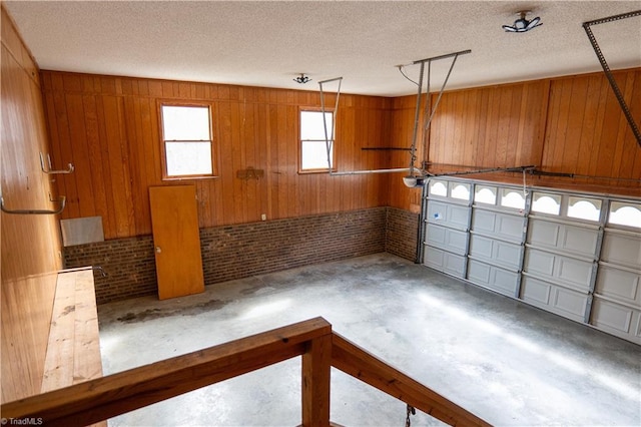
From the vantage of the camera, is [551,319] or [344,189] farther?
[344,189]

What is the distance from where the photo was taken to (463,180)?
690 centimetres

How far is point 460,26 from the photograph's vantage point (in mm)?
2914

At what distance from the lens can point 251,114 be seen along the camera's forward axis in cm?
670

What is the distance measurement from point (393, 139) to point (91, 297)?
6719mm

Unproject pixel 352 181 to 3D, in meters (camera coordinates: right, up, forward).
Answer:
(0.69, 0.69, 8.20)

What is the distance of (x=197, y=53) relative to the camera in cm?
392

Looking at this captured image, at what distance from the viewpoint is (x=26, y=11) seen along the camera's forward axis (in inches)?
101

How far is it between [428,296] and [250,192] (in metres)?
3.65

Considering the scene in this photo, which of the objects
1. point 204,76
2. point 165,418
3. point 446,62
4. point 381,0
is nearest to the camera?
point 381,0

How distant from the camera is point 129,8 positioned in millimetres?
2520

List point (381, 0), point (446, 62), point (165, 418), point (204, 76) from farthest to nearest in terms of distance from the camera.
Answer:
point (204, 76) → point (446, 62) → point (165, 418) → point (381, 0)

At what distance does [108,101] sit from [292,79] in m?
2.76

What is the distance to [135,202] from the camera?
5.98m

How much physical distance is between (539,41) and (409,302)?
410cm

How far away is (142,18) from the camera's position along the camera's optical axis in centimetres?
274

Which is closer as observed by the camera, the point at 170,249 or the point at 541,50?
the point at 541,50

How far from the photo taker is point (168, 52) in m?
3.88

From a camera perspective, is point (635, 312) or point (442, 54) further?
point (635, 312)

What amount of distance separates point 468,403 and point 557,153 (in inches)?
154

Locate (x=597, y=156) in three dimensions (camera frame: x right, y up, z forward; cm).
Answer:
(381, 78, 514)

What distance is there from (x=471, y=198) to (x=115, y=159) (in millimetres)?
5991

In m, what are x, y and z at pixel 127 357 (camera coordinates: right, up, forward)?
(-2.31, -1.72, 4.47)
